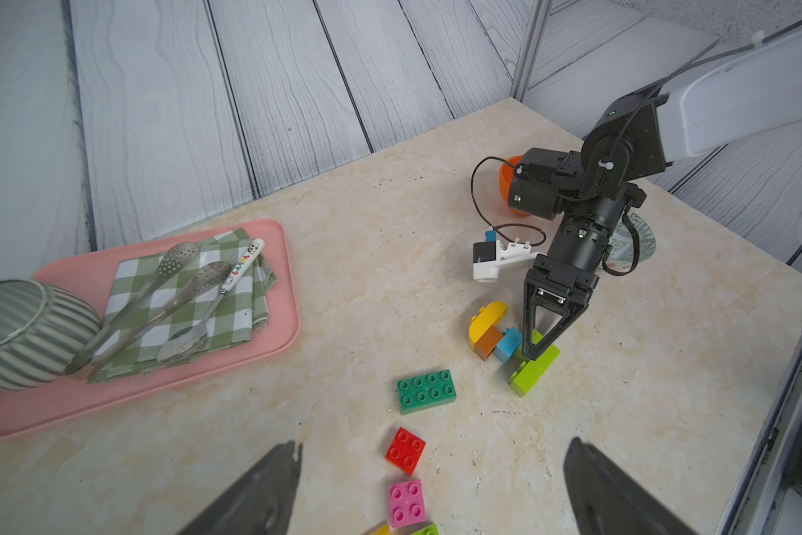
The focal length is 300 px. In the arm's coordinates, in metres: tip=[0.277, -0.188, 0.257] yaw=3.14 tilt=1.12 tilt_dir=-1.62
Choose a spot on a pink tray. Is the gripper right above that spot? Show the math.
Pink tray: at (282, 296)
Spot straight below the gripper: (404, 500)
Offset right in the picture ≈ -0.167 m
Offset up in the picture ≈ 0.207 m
Picture right, in the arm's axes = (cos(yaw), sin(yaw)) = (cos(3.14), sin(3.14)) = (-1.000, 0.002)
Picture up, in the arm's axes = (-sin(yaw), cos(yaw)) = (-0.002, -1.000)
Move = offset right × picture right + offset up × picture up = -0.167 × (-1.000, 0.002) + 0.207 × (-0.002, -1.000) = (0.167, -0.207) m
Target = tip + move = (0.277, -0.188) + (0.167, -0.207) = (0.444, -0.395) m
Length of the move = √(0.167² + (-0.207)²) = 0.266 m
Lined up (within 0.02 m)? 0.266 ≥ 0.02, so no
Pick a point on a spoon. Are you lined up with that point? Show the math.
Spoon: at (239, 269)
Spot straight below the gripper: (404, 500)
Offset right in the picture ≈ -0.221 m
Offset up in the picture ≈ 0.230 m
Picture right, in the arm's axes = (cos(yaw), sin(yaw)) = (cos(3.14), sin(3.14)) = (-1.000, 0.002)
Picture up, in the arm's axes = (-sin(yaw), cos(yaw)) = (-0.002, -1.000)
Move = offset right × picture right + offset up × picture up = -0.221 × (-1.000, 0.002) + 0.230 × (-0.002, -1.000) = (0.221, -0.230) m
Target = tip + move = (0.277, -0.188) + (0.221, -0.230) = (0.498, -0.418) m
Length of the move = √(0.221² + (-0.230)²) = 0.319 m
Lined up (within 0.02 m)? 0.319 ≥ 0.02, so no
